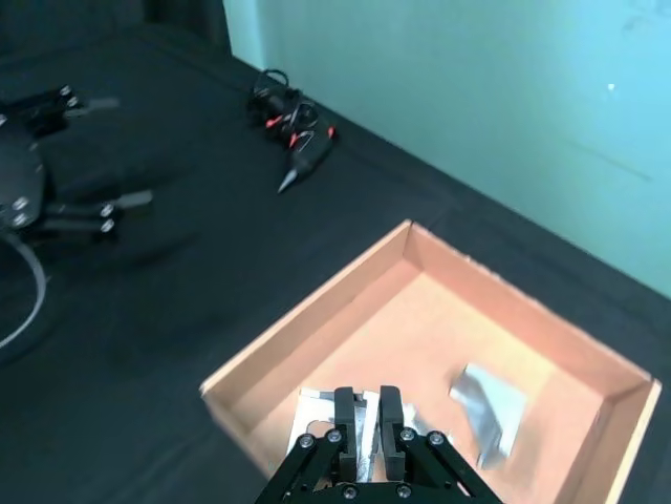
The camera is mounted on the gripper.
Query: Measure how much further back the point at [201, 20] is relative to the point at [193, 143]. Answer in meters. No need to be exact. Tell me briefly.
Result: My estimate is 0.54 m.
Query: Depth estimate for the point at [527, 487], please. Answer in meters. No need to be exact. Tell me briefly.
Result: That's 0.25 m.
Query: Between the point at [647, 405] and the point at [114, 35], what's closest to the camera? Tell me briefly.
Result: The point at [647, 405], I think.
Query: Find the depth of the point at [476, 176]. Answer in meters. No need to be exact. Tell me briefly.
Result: The camera is 0.75 m from the point at [476, 176].
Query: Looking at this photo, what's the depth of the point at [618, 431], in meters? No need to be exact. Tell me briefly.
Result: About 0.25 m from the camera.
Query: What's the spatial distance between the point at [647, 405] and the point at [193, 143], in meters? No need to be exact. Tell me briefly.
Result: Estimated: 0.45 m.
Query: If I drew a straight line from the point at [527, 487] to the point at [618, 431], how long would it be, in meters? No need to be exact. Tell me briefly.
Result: Close to 0.07 m.
